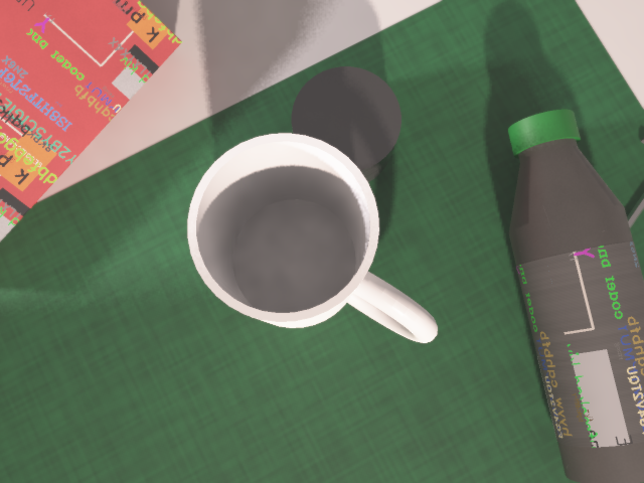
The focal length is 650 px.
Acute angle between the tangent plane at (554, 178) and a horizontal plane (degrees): 30
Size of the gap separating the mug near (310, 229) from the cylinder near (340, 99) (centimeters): 0.8
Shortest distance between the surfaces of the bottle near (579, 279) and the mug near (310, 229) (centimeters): 5.1
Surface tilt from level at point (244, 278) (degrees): 0
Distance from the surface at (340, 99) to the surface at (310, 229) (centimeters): 6.5
